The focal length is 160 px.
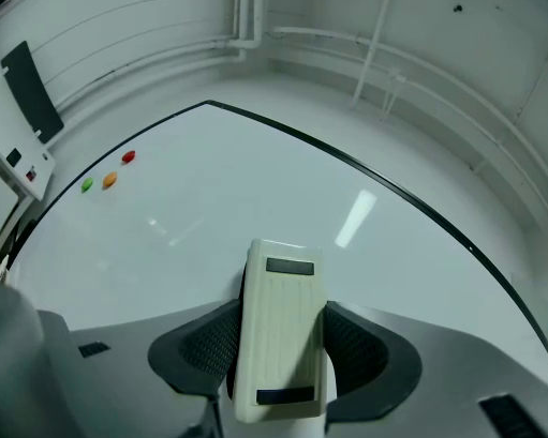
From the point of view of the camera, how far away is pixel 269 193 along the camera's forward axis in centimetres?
17.9

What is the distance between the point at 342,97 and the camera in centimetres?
123.1

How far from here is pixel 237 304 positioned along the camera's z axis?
0.087 m

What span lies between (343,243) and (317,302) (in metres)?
0.071

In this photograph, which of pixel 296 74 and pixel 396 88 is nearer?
pixel 396 88

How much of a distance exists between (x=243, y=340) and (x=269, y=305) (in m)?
0.024

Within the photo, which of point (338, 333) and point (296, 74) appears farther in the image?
point (296, 74)

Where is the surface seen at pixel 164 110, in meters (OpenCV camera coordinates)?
(-0.838, -0.810, 0.978)

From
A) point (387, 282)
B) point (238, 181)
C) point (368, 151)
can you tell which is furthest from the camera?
point (368, 151)

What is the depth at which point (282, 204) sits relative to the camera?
17.0 centimetres

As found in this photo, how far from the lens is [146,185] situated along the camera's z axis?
198mm

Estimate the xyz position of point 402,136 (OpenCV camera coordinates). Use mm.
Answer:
(974, -645, 943)

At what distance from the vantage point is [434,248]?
0.130 m

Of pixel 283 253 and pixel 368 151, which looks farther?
pixel 368 151

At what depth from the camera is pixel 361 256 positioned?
134mm

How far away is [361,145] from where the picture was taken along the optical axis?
81.0cm

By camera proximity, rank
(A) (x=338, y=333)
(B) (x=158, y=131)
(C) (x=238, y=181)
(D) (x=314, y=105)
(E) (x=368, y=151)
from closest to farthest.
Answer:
(A) (x=338, y=333), (C) (x=238, y=181), (B) (x=158, y=131), (E) (x=368, y=151), (D) (x=314, y=105)

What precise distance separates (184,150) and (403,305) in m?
0.345

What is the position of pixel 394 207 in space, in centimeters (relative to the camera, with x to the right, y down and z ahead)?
(14.3, -1.5, 16.3)

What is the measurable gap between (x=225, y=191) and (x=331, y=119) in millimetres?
1101

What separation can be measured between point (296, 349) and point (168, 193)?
21.1cm

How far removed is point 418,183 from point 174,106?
174.0cm

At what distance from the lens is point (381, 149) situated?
0.810m
